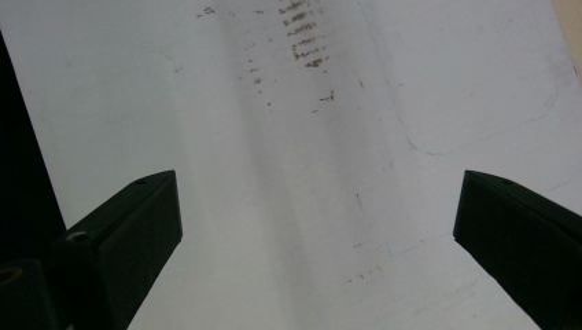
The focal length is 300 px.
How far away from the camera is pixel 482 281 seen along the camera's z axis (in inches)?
11.18

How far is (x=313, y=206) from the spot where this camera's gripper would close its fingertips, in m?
0.16

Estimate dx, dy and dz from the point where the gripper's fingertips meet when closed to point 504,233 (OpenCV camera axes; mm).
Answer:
(48, 12, -34)

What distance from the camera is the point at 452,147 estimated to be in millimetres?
286

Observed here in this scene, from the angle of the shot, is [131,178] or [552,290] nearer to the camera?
[552,290]

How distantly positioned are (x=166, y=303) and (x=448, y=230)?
25.9 cm

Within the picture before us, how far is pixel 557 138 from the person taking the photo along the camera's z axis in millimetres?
304

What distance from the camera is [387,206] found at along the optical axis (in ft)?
0.90

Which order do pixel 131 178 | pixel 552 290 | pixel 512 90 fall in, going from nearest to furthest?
pixel 552 290 → pixel 131 178 → pixel 512 90

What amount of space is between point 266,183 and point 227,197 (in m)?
0.04

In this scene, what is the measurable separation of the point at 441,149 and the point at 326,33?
0.15m

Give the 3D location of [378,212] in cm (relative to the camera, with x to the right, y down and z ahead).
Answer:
(8.0, 4.4, 27.3)

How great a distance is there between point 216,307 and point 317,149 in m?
0.16

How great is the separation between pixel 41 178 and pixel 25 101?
0.06m

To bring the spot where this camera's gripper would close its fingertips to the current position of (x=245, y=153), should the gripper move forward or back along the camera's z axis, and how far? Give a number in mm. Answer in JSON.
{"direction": "forward", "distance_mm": 147}

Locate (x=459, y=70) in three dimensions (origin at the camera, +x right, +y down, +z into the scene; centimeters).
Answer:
(16.6, -9.2, 29.1)

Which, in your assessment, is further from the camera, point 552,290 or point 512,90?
point 512,90

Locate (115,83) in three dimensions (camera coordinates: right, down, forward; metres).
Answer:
(-0.146, -0.068, 0.247)

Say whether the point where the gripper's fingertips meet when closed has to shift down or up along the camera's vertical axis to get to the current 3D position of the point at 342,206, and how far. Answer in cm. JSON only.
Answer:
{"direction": "down", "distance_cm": 3.1}

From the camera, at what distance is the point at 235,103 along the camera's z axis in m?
0.26

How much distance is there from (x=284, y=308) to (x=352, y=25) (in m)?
0.26

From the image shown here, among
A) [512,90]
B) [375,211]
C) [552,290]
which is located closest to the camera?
[552,290]

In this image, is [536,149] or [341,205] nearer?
[341,205]

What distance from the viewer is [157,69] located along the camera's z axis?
252 millimetres

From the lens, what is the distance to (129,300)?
0.07 metres

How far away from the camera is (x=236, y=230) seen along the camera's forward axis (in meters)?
0.26

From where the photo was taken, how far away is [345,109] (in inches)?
10.76
